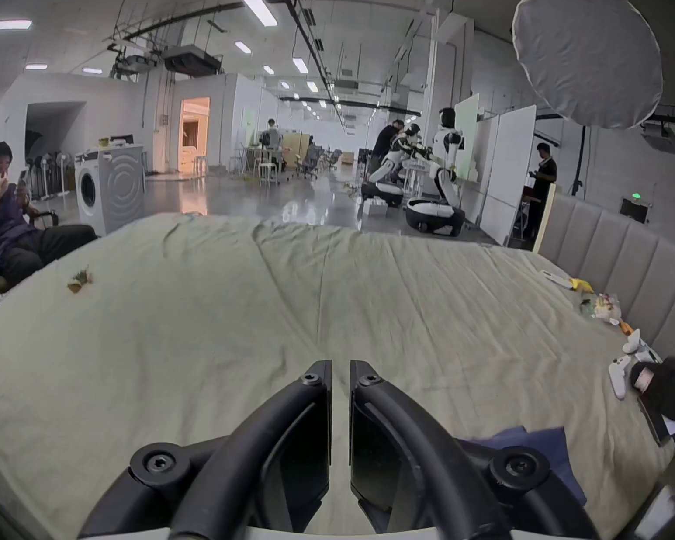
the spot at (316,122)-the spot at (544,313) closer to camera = spot at (544,313)
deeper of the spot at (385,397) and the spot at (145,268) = spot at (145,268)
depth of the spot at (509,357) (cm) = 40.4
